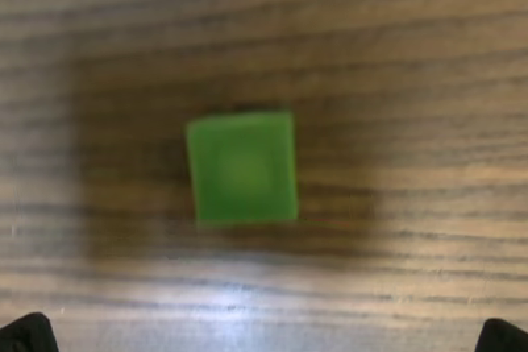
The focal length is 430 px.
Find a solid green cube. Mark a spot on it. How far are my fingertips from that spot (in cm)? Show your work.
Where the fingertips would meet: pixel (264, 340), depth ≈ 9.9 cm
Solid green cube: pixel (240, 143), depth ≈ 10.8 cm
Forward = object depth - fingertip depth = 10.8 - 9.9 = 0.9 cm
Right of the fingertips ≈ -0.6 cm
Down from the fingertips ≈ -4.7 cm
Distance = √(forward² + right² + down²) = √(0.9² + (-0.6)² + (-4.7)²) = 4.8 cm
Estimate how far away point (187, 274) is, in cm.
14.5
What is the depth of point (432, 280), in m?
0.144
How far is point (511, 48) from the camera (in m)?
0.127
